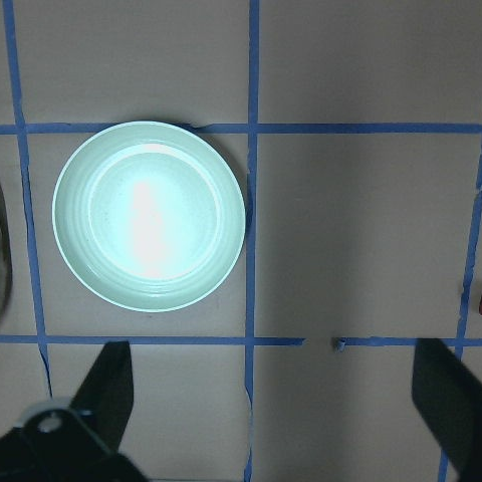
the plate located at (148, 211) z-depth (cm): 49.1
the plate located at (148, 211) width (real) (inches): 7.7
